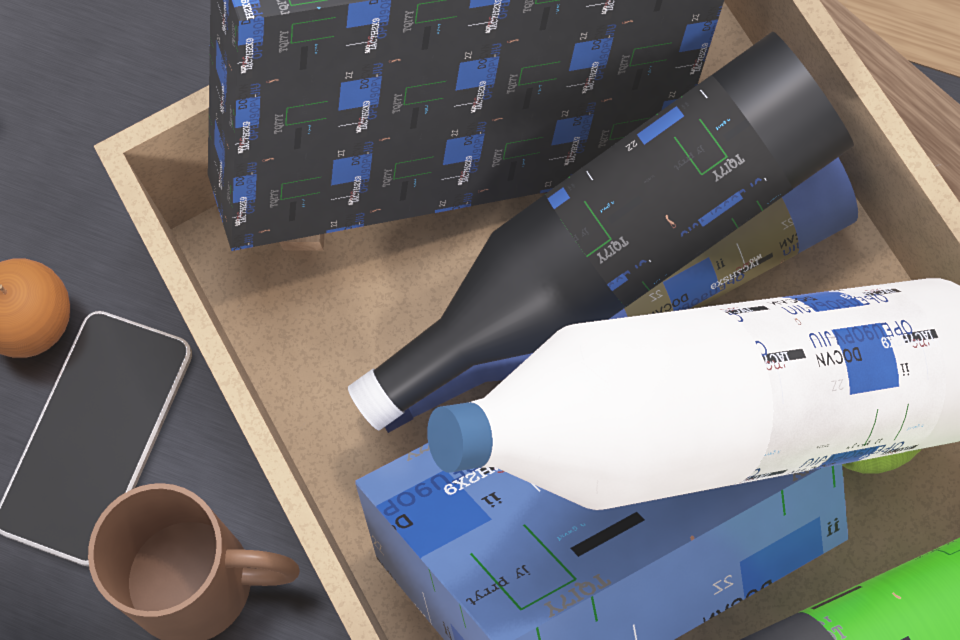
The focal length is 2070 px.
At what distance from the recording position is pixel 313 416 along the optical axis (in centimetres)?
124.2

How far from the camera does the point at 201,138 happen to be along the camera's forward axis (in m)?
1.213

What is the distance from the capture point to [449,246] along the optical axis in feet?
4.167

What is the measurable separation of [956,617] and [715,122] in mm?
284

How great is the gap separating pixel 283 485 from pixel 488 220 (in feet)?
0.819

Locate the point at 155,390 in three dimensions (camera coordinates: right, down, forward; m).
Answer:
(-0.196, 0.043, 1.253)

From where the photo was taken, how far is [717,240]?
1.116 metres

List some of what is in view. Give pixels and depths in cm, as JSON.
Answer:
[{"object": "bottle", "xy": [719, 395], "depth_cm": 96.1}]

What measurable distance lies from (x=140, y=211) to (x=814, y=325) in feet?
1.293

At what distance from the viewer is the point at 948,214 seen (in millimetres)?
1122

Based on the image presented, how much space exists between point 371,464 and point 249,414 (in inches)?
5.01

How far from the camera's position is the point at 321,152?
44.82 inches

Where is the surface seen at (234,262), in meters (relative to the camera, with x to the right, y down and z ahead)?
(-0.152, -0.036, 1.280)

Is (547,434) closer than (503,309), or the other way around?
(547,434)

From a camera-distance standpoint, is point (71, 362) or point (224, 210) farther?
point (71, 362)

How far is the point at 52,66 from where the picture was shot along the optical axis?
134.3 cm

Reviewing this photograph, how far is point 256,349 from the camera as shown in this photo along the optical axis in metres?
1.260

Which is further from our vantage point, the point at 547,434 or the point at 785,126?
the point at 785,126
